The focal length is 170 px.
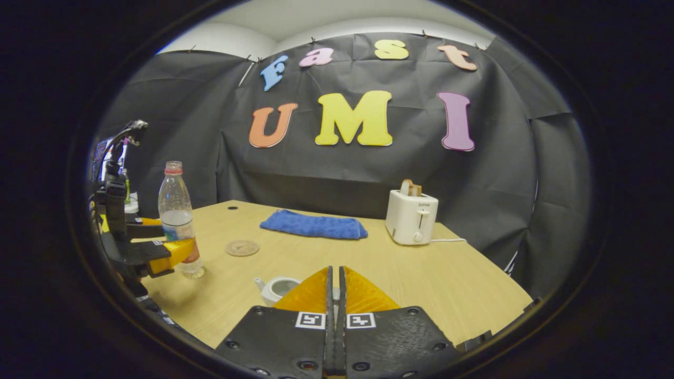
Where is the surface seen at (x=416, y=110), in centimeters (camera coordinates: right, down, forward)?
(36.7, -48.3, 60.1)

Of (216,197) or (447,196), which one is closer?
(447,196)

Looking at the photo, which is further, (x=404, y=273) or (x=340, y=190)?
(x=340, y=190)

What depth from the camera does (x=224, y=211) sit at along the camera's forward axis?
2.425 feet

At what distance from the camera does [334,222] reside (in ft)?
2.082

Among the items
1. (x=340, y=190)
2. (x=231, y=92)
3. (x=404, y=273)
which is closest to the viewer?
(x=404, y=273)

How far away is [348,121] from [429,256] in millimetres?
734

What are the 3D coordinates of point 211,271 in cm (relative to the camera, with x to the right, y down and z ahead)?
(-25.5, 15.3, 26.5)

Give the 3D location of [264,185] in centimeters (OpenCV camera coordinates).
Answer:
(-43.9, -14.9, 102.4)

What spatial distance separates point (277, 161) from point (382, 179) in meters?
0.609

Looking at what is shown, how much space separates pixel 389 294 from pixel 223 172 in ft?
4.751

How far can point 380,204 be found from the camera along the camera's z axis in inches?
30.33

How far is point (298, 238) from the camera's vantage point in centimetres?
51.0

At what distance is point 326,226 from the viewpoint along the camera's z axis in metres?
0.588

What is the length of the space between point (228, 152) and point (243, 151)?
22.5 cm

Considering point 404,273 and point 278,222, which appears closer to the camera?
point 404,273

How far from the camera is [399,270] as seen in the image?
0.348 m

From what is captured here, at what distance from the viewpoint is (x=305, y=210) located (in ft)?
3.100

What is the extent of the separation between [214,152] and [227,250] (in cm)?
125.1

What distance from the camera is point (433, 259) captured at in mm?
392

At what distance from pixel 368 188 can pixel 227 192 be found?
110.7 cm

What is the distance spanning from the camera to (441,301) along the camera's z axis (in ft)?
0.710

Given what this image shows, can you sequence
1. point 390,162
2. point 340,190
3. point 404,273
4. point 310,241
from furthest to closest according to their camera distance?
point 340,190
point 390,162
point 310,241
point 404,273
